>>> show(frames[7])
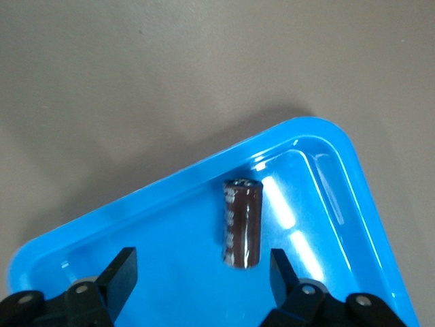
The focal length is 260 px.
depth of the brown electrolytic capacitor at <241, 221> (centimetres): 18.6
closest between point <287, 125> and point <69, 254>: point <287, 125>
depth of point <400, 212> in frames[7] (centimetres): 21.9
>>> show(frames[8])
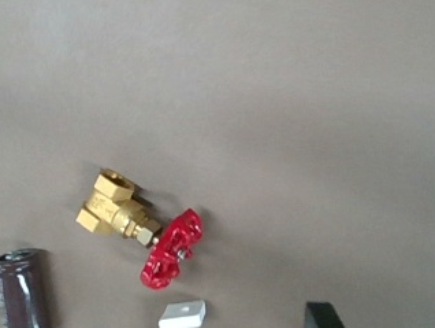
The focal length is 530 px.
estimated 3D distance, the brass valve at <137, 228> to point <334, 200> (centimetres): 12.2
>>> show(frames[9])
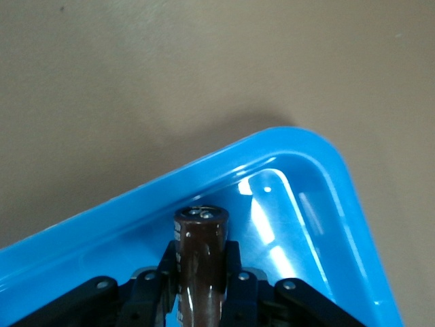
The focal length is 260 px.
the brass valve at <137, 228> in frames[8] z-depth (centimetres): 32.1
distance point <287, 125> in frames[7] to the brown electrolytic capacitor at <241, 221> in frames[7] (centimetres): 7.3
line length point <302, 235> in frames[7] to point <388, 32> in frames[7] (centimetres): 16.8
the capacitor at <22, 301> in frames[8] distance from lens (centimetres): 33.1
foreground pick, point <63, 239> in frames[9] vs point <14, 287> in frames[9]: point <63, 239> in frames[9]
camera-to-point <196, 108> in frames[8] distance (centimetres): 33.0
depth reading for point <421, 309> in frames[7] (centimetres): 23.4
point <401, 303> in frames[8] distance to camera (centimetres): 34.1
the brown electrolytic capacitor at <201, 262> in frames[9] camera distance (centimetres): 13.3
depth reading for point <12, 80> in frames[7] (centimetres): 19.3
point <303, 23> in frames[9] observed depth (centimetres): 15.3
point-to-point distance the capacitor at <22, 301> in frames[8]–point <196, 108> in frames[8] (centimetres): 16.2
